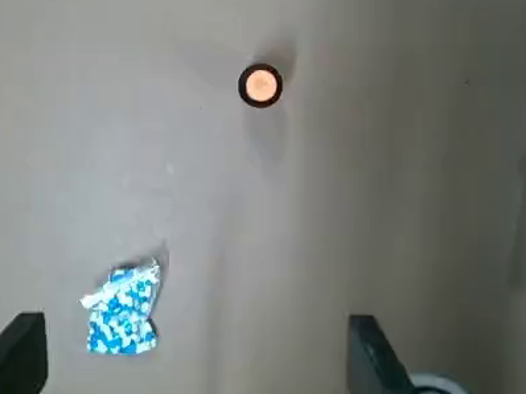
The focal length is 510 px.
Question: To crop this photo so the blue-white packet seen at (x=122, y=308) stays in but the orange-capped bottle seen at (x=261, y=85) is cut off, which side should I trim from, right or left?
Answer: right

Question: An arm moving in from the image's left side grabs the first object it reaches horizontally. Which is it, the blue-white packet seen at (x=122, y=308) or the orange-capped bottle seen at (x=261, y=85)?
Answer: the blue-white packet

